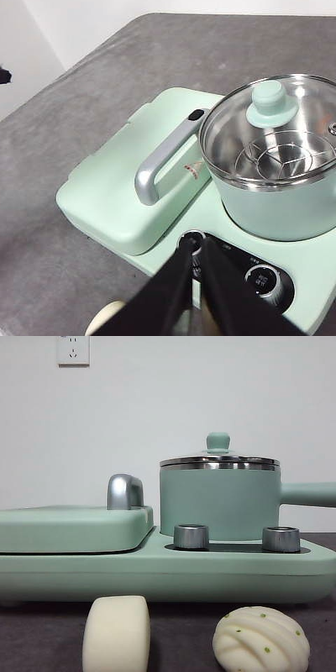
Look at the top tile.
To line the gripper up with the steamer at pixel (289,189), it needs to move 8 cm to the right.
